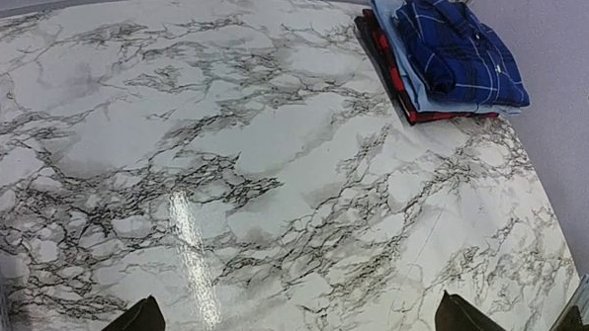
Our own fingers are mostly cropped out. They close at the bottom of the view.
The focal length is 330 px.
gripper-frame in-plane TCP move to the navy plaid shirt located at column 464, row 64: 0.239 meters right; 0.018 meters up
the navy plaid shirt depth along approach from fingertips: 0.377 meters
